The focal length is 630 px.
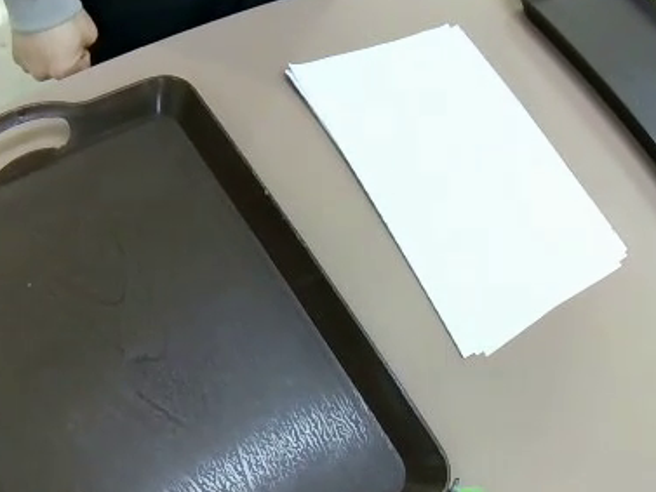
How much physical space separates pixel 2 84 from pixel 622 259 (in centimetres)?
155.0

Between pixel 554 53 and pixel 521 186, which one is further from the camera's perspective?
pixel 554 53

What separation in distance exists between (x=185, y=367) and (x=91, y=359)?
65 millimetres

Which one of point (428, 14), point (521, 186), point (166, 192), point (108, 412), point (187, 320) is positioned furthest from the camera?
point (428, 14)

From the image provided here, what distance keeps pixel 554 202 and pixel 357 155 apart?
7.77 inches

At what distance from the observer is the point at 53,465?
35.7 centimetres

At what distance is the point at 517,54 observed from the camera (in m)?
0.661

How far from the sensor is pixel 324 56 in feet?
1.896

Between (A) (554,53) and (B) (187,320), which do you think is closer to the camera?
(B) (187,320)

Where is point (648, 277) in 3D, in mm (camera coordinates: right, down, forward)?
(321, 24, 572)

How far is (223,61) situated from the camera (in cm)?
54.4

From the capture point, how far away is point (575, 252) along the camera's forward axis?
1.822 ft

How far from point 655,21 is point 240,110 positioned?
65.3 cm

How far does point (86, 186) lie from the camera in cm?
45.1

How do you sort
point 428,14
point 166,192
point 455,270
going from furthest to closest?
point 428,14
point 455,270
point 166,192

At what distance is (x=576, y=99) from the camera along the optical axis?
65.6cm

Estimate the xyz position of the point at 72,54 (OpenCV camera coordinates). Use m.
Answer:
(-0.250, -0.198, 0.574)

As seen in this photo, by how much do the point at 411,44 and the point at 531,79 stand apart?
141 millimetres

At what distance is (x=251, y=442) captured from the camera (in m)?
0.400

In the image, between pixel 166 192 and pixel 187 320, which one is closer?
pixel 187 320

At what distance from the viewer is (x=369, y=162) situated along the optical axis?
0.533m

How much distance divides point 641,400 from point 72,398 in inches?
18.61

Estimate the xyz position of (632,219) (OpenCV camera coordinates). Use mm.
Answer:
(316, -33, 599)
